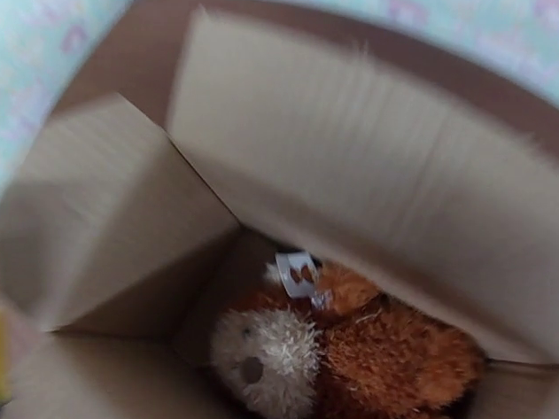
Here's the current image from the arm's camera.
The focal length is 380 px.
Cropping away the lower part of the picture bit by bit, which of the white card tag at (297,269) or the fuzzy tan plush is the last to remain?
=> the white card tag
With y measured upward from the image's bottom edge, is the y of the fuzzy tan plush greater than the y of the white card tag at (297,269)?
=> no
